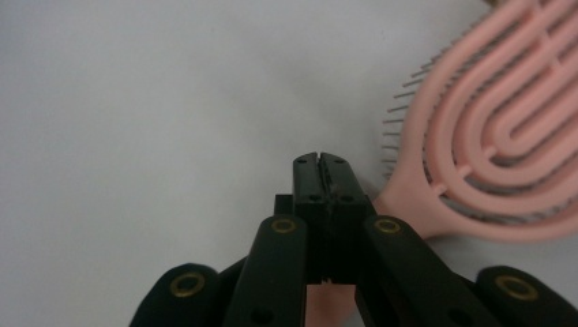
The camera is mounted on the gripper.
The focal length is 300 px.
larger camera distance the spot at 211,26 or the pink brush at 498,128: the spot at 211,26
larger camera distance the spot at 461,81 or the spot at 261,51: the spot at 261,51
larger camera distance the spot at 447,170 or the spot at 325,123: the spot at 325,123
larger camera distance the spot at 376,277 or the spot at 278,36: the spot at 278,36
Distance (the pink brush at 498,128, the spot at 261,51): 0.110 m
